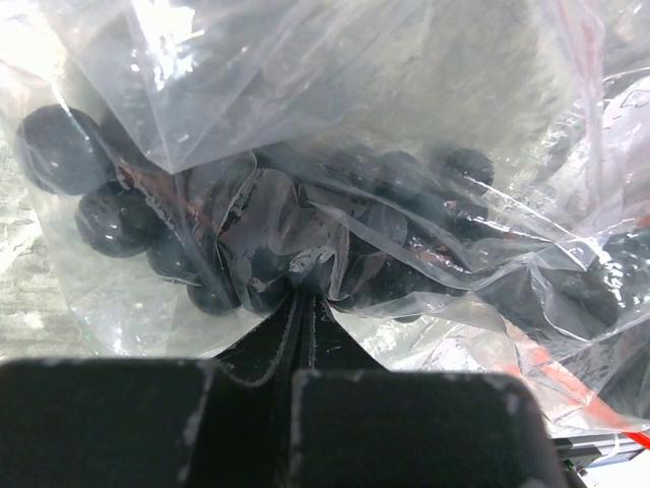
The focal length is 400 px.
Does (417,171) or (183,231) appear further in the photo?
(417,171)

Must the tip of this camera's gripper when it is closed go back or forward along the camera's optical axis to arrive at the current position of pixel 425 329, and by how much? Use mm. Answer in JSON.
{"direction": "forward", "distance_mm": 61}

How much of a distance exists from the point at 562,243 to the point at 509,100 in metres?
0.07

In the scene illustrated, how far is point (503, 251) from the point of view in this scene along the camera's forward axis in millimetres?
163

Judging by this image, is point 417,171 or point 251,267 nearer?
point 251,267

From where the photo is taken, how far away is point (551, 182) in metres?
0.17

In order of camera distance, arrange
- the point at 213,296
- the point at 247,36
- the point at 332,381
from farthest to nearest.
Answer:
the point at 213,296 > the point at 247,36 > the point at 332,381

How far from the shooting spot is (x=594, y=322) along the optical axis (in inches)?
6.22

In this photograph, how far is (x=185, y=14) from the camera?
0.324ft

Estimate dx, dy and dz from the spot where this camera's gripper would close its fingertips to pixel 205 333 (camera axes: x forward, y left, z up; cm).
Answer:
(1.3, 4.2, -1.8)

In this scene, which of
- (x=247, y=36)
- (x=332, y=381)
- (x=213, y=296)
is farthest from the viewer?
(x=213, y=296)

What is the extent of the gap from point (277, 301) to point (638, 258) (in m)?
0.14

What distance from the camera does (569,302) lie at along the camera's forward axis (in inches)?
6.41

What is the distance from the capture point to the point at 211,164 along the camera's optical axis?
0.12 metres

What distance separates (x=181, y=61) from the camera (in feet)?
0.34

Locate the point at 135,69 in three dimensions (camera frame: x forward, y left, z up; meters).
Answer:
(0.102, 0.049, 0.046)

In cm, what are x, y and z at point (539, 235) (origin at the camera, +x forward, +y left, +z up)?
(16.7, -9.1, 0.5)

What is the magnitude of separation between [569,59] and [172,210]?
0.489ft

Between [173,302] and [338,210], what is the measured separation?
73mm

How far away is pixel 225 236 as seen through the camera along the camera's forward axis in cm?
12.2

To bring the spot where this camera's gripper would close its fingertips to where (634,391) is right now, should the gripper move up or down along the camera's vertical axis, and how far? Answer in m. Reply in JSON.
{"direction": "down", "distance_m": 0.037}

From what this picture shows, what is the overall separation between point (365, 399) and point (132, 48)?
106 millimetres

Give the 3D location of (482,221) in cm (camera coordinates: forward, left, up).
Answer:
(15.7, -6.3, 1.0)

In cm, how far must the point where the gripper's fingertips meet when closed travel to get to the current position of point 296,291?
1.6

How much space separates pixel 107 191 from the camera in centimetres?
10.7
